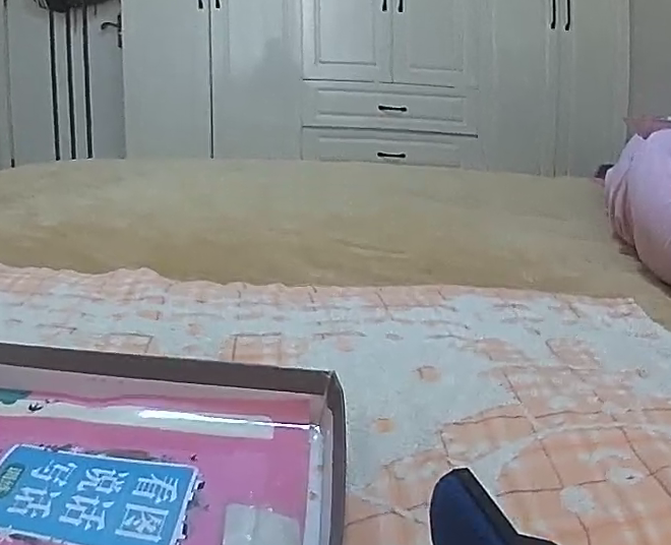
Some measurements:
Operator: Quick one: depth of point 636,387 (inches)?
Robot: 19.3
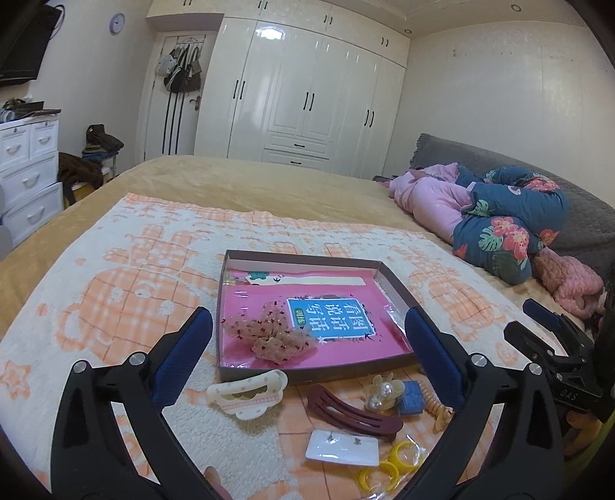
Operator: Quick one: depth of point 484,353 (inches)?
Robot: 11.5
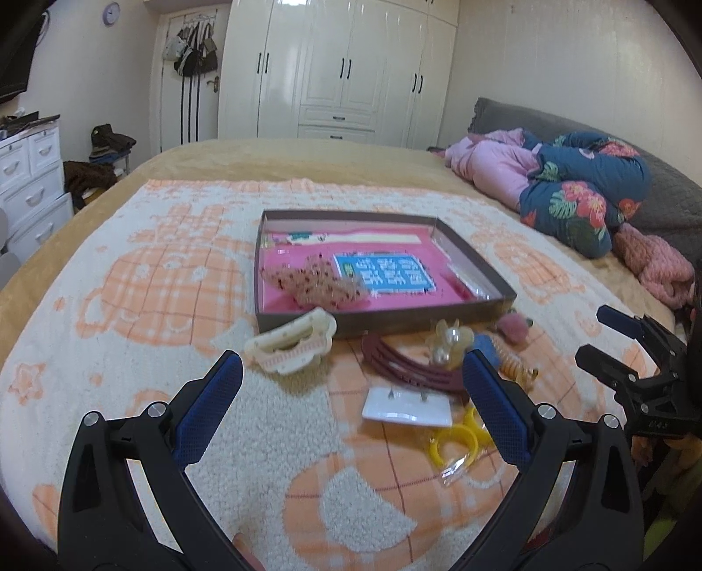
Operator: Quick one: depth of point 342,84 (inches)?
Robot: 83.9
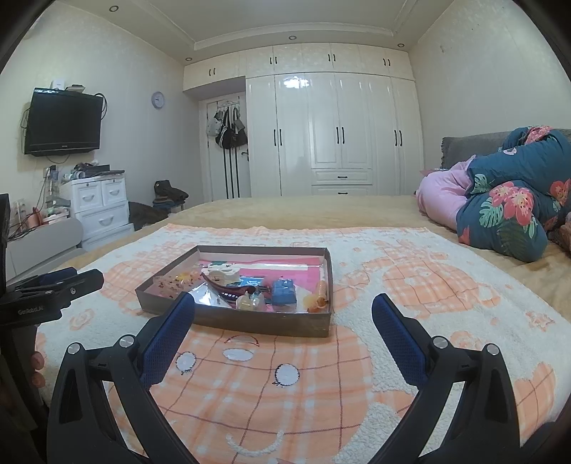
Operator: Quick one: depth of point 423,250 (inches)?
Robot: 18.6
